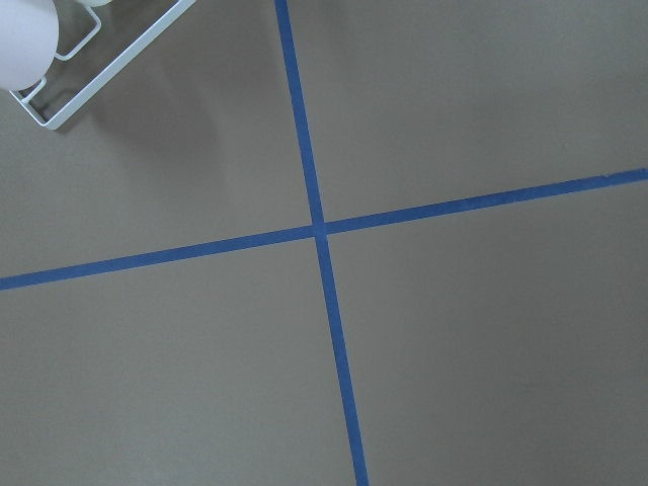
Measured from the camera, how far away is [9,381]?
38.8cm

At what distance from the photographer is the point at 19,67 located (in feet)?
0.955

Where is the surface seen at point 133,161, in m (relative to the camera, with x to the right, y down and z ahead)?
(-0.155, -0.068, 0.381)

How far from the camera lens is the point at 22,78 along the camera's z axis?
298 mm

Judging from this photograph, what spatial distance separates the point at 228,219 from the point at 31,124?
0.179 meters

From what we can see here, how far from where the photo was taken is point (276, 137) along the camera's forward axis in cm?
37.7

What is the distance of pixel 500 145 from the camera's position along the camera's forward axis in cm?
37.2

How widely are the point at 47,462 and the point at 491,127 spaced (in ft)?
1.491

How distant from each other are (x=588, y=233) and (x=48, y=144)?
0.440 metres

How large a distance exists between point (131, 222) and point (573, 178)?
355 millimetres

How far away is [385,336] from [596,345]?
168mm

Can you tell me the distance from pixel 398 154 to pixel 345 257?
0.092m

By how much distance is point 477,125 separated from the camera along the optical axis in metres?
0.372

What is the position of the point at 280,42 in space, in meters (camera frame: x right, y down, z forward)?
(-0.035, -0.163, 0.376)

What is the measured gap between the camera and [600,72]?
369 millimetres

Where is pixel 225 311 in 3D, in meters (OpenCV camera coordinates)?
(-0.080, 0.053, 0.382)

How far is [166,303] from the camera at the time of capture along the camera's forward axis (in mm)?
383

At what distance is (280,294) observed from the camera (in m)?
0.380
